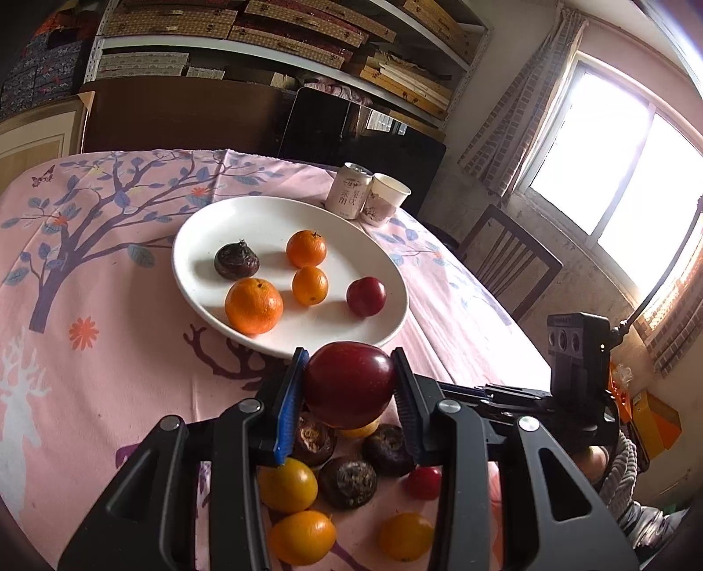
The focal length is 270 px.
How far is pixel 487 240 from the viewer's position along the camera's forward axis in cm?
92.4

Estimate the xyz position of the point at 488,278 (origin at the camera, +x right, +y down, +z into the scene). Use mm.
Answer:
(525, -40, 915)

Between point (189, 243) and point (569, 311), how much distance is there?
1552mm

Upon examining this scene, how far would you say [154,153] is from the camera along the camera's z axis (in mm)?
383

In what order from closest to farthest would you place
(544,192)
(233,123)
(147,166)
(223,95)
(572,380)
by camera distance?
1. (572,380)
2. (147,166)
3. (223,95)
4. (233,123)
5. (544,192)

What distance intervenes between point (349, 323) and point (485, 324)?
0.239m

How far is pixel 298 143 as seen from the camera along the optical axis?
3.372 feet

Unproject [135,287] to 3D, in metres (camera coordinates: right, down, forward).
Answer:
(-0.199, -0.002, 0.196)

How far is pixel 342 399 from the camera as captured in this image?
0.096 meters

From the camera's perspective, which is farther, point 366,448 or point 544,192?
point 544,192

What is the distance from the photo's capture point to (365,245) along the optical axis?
36.9 centimetres

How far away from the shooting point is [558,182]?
1117 millimetres

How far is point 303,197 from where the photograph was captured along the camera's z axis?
0.469 metres

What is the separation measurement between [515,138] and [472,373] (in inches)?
53.77

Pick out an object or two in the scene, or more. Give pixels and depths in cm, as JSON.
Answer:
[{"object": "dark red plum", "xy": [349, 384], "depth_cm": 9.6}, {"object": "wooden chair", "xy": [505, 258], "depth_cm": 86.6}, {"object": "white oval plate", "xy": [211, 224], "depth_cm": 27.5}]

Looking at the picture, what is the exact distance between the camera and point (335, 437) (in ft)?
0.552

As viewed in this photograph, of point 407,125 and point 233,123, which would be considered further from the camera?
point 407,125

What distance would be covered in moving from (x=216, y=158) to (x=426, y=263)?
0.454 metres
